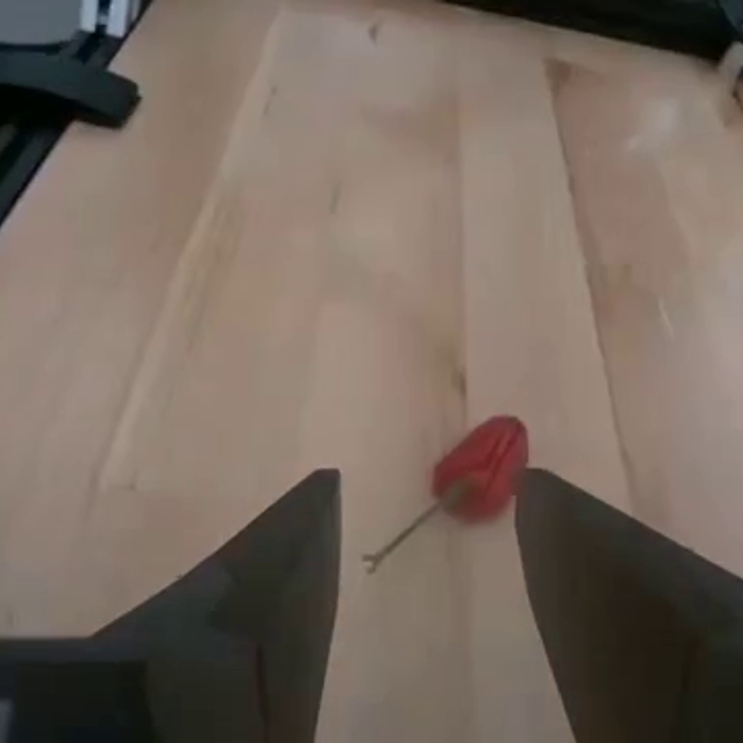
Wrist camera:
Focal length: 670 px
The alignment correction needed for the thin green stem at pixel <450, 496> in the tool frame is 0.9 cm to the right and 3.4 cm down.
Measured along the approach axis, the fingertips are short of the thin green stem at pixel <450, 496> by 5.5 cm.
